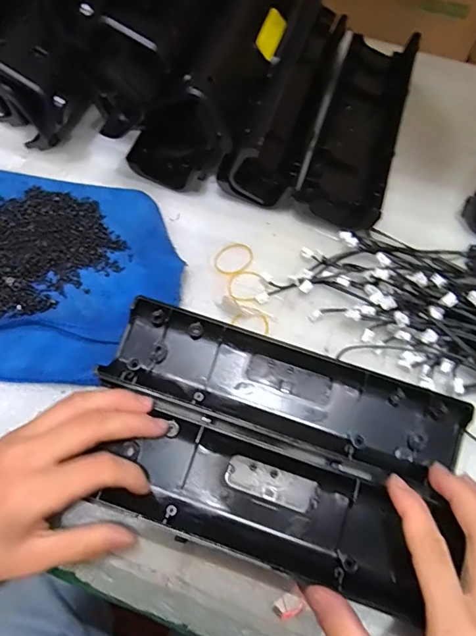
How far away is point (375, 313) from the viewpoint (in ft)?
1.153

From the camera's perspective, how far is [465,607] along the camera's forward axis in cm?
23.0

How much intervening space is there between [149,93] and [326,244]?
0.181 metres

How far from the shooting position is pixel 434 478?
282mm

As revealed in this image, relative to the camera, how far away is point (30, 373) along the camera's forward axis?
339 millimetres

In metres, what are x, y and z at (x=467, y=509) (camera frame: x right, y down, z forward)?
(0.126, 0.105, 0.259)

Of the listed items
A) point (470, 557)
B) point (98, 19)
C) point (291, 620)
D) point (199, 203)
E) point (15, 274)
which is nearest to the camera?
point (470, 557)

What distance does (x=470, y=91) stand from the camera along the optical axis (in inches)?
19.57

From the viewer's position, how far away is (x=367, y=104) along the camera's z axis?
18.64 inches

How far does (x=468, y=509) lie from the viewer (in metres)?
0.258

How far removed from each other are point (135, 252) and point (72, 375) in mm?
109

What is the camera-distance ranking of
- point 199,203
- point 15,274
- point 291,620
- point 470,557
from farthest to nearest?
1. point 199,203
2. point 15,274
3. point 291,620
4. point 470,557

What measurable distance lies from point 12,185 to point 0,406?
0.634ft

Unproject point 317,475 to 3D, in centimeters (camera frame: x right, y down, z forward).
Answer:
(5.3, 10.5, 31.4)

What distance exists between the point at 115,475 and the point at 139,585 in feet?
0.256

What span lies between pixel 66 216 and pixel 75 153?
3.27 inches

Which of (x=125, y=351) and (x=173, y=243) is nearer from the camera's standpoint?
(x=125, y=351)

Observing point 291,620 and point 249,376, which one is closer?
point 291,620

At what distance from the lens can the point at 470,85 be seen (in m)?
0.503

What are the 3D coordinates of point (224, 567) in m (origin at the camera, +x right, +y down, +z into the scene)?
(-0.008, 0.153, 0.289)

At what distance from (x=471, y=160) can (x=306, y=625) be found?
41.9 centimetres

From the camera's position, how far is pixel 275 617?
0.281 m

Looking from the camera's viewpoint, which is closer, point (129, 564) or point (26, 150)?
point (129, 564)
